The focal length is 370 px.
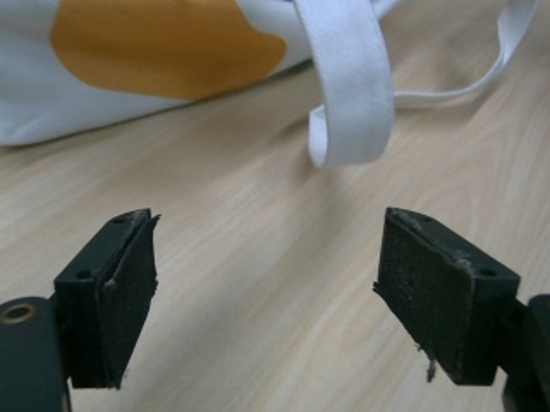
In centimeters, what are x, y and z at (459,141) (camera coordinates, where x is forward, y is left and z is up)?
(25.0, -11.7, 4.1)

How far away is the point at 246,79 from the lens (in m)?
0.20

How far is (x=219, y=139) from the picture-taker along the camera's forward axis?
19.7 cm

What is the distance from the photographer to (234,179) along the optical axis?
185 millimetres

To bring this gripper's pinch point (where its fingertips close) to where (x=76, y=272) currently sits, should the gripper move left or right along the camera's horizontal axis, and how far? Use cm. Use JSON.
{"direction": "left", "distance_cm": 3.6}

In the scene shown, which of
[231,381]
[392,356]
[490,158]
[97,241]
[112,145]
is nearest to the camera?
[97,241]

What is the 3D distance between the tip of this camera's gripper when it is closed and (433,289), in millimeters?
48

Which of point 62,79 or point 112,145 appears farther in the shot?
point 112,145

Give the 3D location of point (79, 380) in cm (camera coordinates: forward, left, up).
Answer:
(6.8, 3.7, -3.3)

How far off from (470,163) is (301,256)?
0.447ft

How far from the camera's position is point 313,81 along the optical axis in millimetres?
247

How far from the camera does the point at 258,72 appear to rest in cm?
20.1

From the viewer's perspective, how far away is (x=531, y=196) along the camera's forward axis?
0.24 m

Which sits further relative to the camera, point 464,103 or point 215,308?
point 464,103

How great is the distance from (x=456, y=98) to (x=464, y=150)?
45 millimetres

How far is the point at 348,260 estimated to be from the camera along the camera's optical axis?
0.18 meters

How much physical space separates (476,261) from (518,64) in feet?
1.09

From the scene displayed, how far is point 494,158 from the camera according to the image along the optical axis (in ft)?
0.82

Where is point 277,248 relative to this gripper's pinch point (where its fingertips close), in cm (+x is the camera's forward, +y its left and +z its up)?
(5.6, -0.2, -1.1)

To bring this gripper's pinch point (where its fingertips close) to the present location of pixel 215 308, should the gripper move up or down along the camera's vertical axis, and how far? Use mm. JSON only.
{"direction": "down", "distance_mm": 33}

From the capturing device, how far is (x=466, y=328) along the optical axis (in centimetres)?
7.3

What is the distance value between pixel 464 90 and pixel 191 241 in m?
0.21

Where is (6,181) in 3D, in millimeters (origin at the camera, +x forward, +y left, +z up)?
(151, 117, 11)

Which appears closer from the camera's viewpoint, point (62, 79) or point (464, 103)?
point (62, 79)

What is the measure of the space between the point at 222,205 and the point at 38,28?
0.331ft

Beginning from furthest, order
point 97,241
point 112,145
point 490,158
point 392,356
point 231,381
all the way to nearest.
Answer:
point 490,158 > point 112,145 > point 392,356 > point 231,381 > point 97,241

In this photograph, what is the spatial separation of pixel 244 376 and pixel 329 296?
5.0cm
